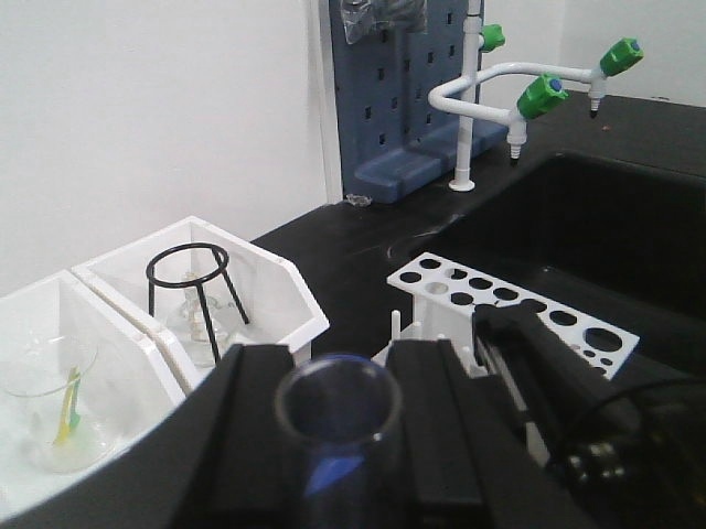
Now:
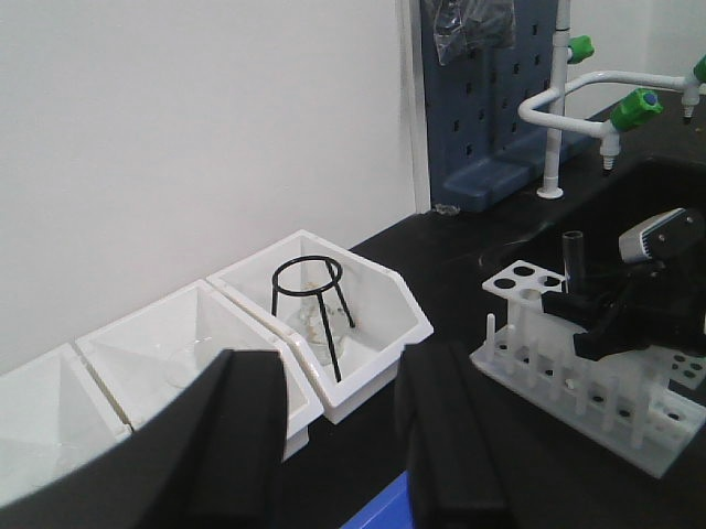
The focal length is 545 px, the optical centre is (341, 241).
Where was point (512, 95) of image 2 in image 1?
[426, 84]
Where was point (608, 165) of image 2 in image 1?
[515, 154]
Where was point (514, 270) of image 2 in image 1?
[420, 263]
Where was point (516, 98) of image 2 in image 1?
[429, 87]
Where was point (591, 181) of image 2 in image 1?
[503, 174]
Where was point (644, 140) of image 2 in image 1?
[555, 136]
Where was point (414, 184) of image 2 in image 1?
[324, 173]
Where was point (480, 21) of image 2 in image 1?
[390, 1]
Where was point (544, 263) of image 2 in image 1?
[452, 256]
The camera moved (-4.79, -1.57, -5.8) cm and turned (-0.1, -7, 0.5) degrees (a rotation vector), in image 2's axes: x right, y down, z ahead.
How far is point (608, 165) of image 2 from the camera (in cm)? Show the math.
Match in image 1: (515, 154)
Lens distortion: small
Without the rotation = (515, 154) rotated by (0.1, 7, -0.5) degrees = (591, 147)
Disparity in y = 147 - 165 = -18 px
Pixels from centre = 147 - 241 = -94 px
Depth = (focal length * move down - pixels from centre * move ahead) / disparity = (545 * (-1.57) - (-94) * (-5.8)) / (-18) = (-855.65 - 545.2) / (-18) = -1400.85 / (-18) = 77.8 cm
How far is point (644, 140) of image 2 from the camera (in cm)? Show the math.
Match in image 1: (555, 136)
Lens distortion: small
Without the rotation = (555, 136) rotated by (0.1, 7, -0.5) degrees = (635, 127)
Disparity in y = 127 - 140 = -13 px
Pixels from centre = 127 - 241 = -114 px
Depth = (focal length * move down - pixels from centre * move ahead) / disparity = (545 * (-1.57) - (-114) * (-5.8)) / (-13) = (-855.65 - 661.2) / (-13) = -1516.85 / (-13) = 116.7 cm
